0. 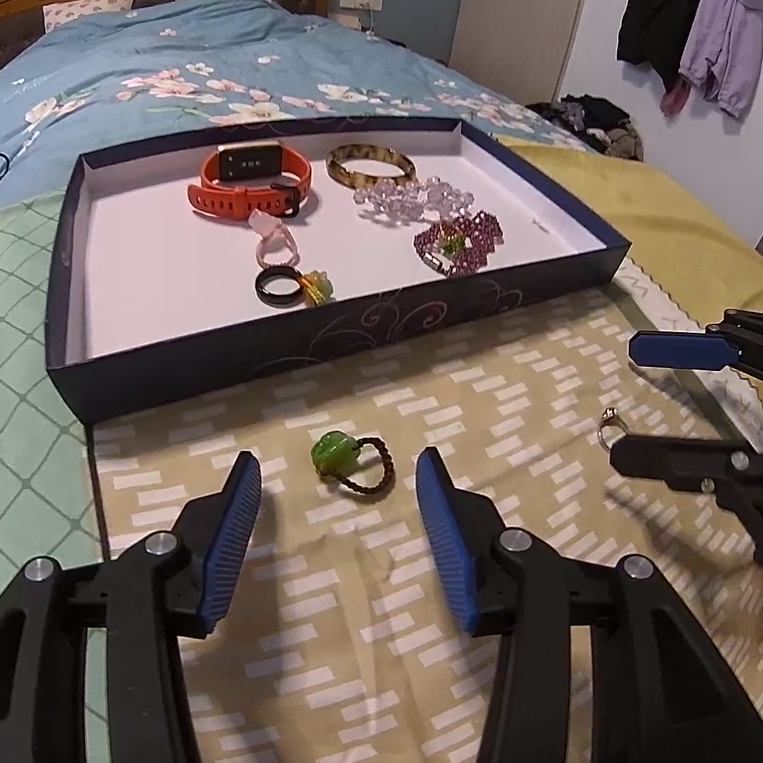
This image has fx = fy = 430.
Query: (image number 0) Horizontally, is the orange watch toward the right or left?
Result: left
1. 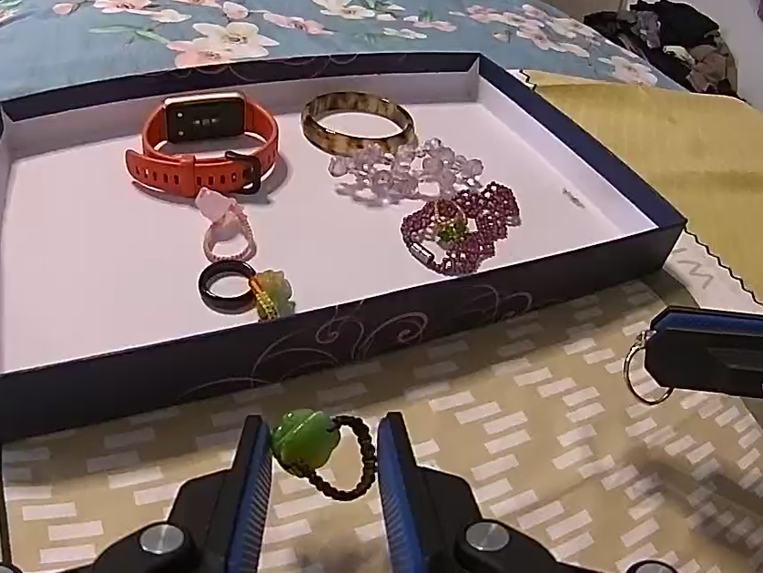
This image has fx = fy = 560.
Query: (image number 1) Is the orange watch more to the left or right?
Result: left
